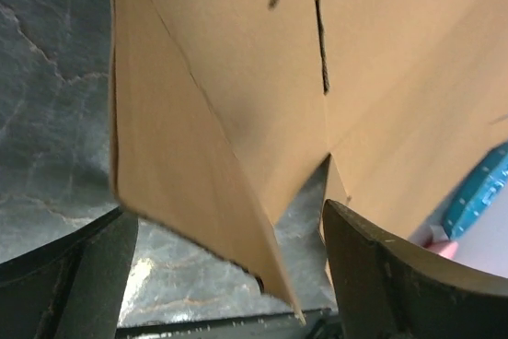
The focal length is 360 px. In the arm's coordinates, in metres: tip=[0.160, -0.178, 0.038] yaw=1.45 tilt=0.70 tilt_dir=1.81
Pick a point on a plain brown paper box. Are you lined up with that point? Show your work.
Plain brown paper box: pixel (225, 120)
Spot straight below the gripper: (187, 175)
Offset right in the image ≈ 0.021 m
Offset up in the image ≈ 0.023 m
Image right, in the arm's axes = (cos(yaw), sin(yaw)) = (cos(1.45), sin(1.45)) = (0.121, 0.993)
Image up, in the arm's axes = (-sin(yaw), cos(yaw)) = (-0.993, 0.121)
Move = offset right · image right + offset up · image up = 0.021 · (0.121, 0.993) + 0.023 · (-0.993, 0.121) = (-0.020, 0.024) m
Goal = tip + move = (0.160, -0.178) + (-0.020, 0.024) = (0.140, -0.154) m
Length of the move = √((-0.020)² + 0.024²) = 0.031 m
Lined up (within 0.02 m)? 0.031 ≥ 0.02, so no
